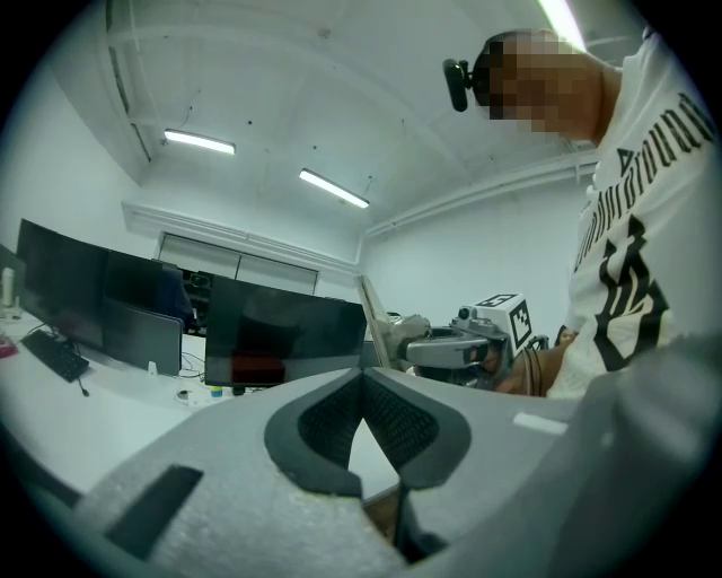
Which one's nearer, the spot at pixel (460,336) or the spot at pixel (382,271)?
the spot at pixel (460,336)
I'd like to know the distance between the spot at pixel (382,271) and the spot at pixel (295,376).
313 centimeters
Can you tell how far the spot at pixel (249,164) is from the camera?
244 centimeters
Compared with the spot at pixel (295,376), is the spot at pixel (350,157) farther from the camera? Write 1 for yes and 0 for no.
1
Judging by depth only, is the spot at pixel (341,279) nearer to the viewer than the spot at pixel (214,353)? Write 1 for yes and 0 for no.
0
